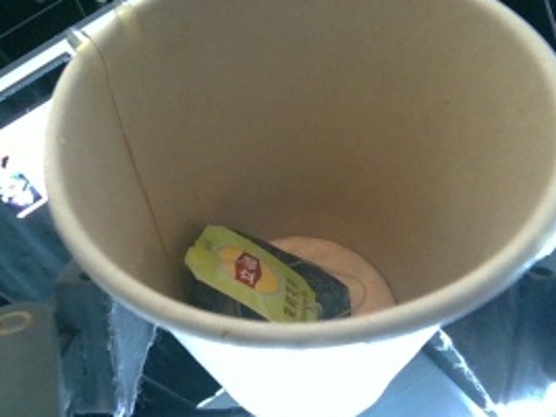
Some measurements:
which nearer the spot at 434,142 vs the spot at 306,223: the spot at 434,142
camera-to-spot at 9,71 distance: 133.4 centimeters
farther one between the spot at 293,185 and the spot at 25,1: the spot at 25,1
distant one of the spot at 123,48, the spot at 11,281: the spot at 11,281
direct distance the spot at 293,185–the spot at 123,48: 7.2 centimeters
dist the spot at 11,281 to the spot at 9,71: 123.8 centimeters
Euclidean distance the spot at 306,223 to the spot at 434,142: 6.8 centimeters
